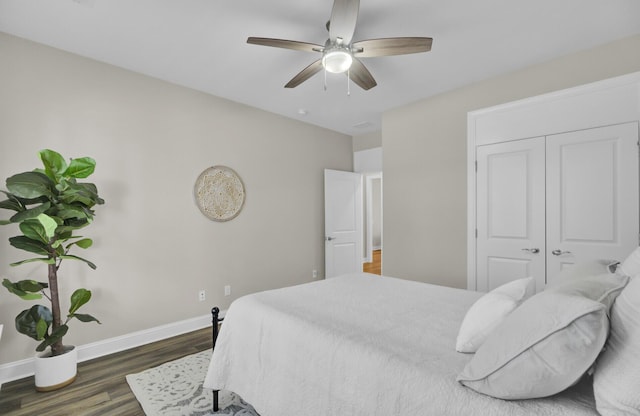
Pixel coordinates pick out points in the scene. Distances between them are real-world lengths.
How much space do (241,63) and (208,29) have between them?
0.54 m

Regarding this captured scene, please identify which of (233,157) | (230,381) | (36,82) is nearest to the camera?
(230,381)

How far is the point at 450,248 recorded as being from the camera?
3527 mm

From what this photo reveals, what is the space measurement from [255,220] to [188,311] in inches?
52.0

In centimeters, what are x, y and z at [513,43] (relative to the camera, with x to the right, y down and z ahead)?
(160, -136, 259)

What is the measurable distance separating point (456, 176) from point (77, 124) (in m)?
3.78

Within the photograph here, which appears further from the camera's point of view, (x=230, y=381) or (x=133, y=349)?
(x=133, y=349)

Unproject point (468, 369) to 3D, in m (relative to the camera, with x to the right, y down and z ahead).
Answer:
(0.50, 0.54, 1.05)

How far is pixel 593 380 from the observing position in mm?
902

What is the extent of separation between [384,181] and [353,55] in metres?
2.26

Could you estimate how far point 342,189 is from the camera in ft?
17.0

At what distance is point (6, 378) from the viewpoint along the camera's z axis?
2.39 metres

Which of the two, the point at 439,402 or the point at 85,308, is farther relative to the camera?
the point at 85,308

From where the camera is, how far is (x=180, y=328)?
3.35 metres

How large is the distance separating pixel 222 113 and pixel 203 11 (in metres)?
1.66

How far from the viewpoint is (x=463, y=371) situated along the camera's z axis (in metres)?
1.07

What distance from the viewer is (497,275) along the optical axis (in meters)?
3.20

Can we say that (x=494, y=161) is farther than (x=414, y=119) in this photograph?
No

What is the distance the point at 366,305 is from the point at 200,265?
2.30 m

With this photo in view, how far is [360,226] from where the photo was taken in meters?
5.41

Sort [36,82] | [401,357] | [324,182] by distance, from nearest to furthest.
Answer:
1. [401,357]
2. [36,82]
3. [324,182]

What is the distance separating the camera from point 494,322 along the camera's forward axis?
1236mm

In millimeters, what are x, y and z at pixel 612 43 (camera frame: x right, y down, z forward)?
(2430, -1366, 2592)
